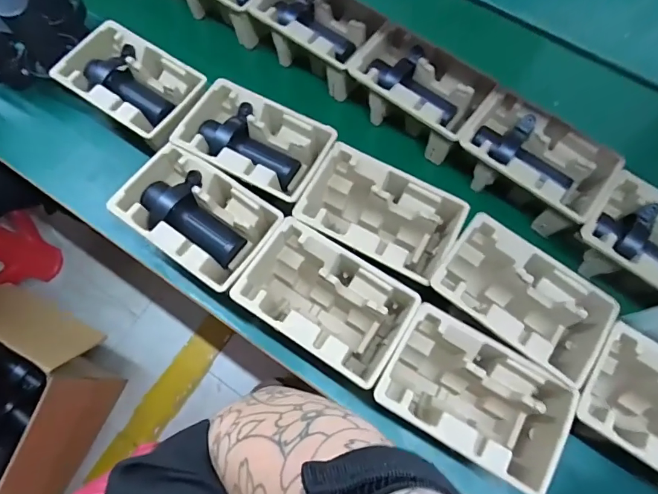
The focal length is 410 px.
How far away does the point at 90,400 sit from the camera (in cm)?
103.9

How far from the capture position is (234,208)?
0.64m

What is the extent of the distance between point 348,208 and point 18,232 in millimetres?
1250

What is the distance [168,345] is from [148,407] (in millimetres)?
222

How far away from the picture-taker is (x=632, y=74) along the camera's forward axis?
908mm

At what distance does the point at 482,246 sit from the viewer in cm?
61.0

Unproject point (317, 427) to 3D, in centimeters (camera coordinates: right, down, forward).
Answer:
(-0.5, 8.2, 18.7)

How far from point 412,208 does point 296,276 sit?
0.687 feet

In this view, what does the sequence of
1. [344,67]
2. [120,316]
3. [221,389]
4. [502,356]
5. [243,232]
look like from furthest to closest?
[120,316] → [221,389] → [344,67] → [243,232] → [502,356]

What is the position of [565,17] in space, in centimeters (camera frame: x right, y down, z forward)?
(59.0, -57.2, 102.2)

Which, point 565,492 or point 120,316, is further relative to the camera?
point 120,316

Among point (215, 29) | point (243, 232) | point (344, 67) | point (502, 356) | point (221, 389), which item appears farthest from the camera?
point (221, 389)

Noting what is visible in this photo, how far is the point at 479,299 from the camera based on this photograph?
65.0 cm

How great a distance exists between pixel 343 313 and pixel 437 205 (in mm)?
219

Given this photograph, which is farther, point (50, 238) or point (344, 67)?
point (50, 238)

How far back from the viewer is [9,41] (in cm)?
73.1

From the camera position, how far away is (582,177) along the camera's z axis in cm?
65.7

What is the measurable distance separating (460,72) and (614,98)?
571mm

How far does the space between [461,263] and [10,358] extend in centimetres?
107.1

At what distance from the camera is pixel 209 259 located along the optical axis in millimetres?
575

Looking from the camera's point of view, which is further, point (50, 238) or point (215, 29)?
point (50, 238)

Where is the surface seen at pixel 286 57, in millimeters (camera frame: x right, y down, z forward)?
(-84, -372, 807)

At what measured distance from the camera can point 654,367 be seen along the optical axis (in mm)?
542
